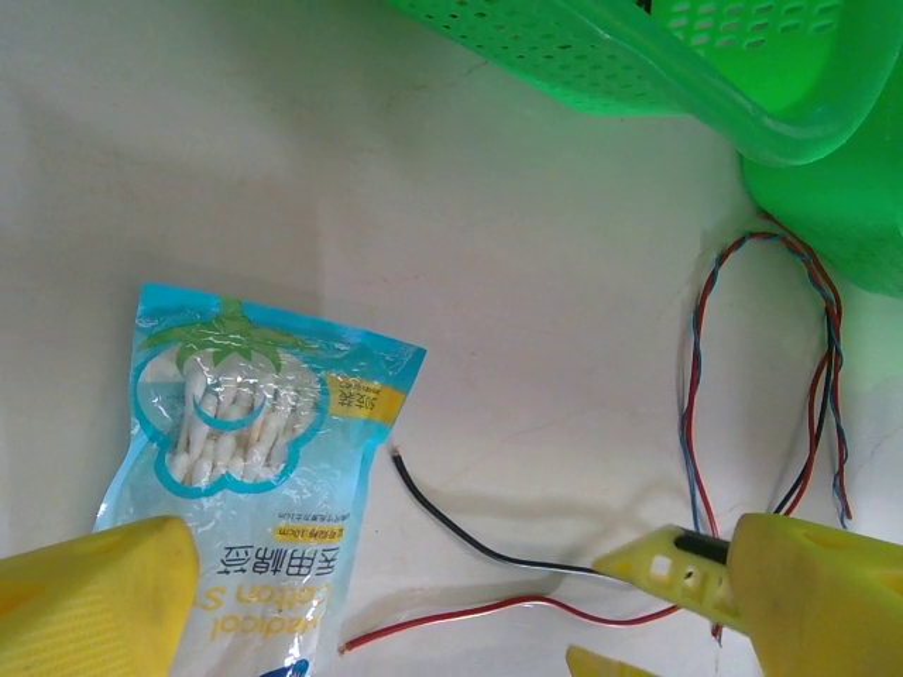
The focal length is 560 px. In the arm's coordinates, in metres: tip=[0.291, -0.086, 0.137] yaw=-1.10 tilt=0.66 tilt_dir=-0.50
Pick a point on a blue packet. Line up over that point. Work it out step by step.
Blue packet: pixel (264, 408)
Going straight down, the gripper lands at: (288, 421)
Gap right in the picture ≈ -0.007 m
Gap up in the picture ≈ 0.005 m
Picture right, in the arm's axes = (cos(yaw), sin(yaw)) = (cos(-1.10), sin(-1.10)) = (0.454, -0.891)
Picture up, in the arm's axes = (-sin(yaw), cos(yaw)) = (0.891, 0.454)
Move = gap right · picture right + gap up · picture up = -0.007 · (0.454, -0.891) + 0.005 · (0.891, 0.454) = (0.001, 0.009) m
Target = tip + move = (0.291, -0.086) + (0.001, 0.009) = (0.292, -0.077) m
Length of the move = √(0.001² + 0.009²) = 0.009 m
Lined up to begin with (within 0.02 m)? 0.009 < 0.02, so yes
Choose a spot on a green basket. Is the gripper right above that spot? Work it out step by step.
Green basket: pixel (785, 76)
Going straight down, the gripper lands at: (288, 421)
Gap right in the picture ≈ 0.172 m
Gap up in the picture ≈ 0.120 m
Picture right, in the arm's axes = (cos(yaw), sin(yaw)) = (cos(-1.10), sin(-1.10)) = (0.454, -0.891)
Picture up, in the arm's axes = (-sin(yaw), cos(yaw)) = (0.891, 0.454)
Move = gap right · picture right + gap up · picture up = 0.172 · (0.454, -0.891) + 0.120 · (0.891, 0.454) = (0.185, -0.099) m
Target = tip + move = (0.291, -0.086) + (0.185, -0.099) = (0.476, -0.185) m
Length of the move = √(0.185² + (-0.099)²) = 0.210 m
Lined up (within 0.02 m)? 0.210 ≥ 0.02, so no
